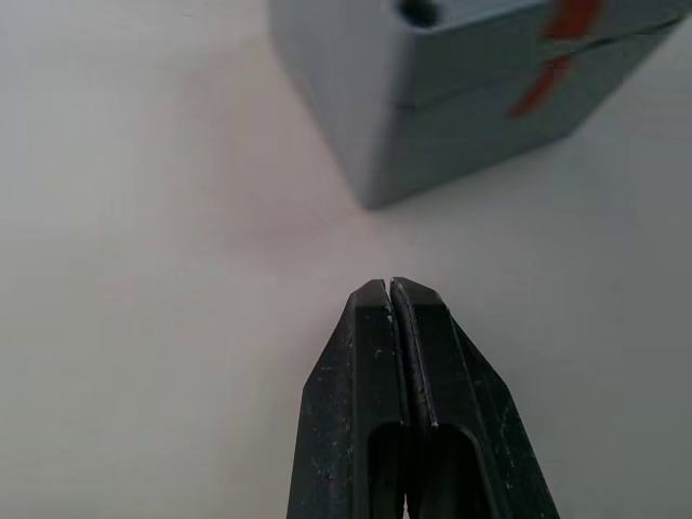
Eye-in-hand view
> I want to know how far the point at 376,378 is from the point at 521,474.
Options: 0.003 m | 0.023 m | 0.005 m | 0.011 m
0.023 m
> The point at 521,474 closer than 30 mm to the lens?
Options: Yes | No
No
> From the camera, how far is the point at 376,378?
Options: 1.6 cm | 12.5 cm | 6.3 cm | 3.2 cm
6.3 cm
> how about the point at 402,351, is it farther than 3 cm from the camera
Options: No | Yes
Yes
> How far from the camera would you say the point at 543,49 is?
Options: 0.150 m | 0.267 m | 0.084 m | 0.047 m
0.084 m
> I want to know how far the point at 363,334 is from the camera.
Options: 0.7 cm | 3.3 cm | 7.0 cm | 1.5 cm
7.0 cm
